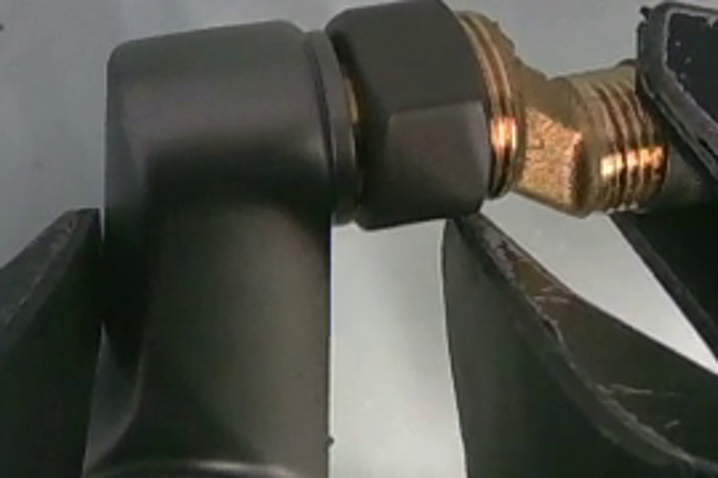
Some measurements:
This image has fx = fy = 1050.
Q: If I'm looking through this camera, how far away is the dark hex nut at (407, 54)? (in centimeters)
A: Approx. 12.9 cm.
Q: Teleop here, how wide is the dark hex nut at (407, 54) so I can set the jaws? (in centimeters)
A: Approx. 1.5 cm.
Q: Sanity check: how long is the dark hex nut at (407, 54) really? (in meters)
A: Approx. 0.027 m.
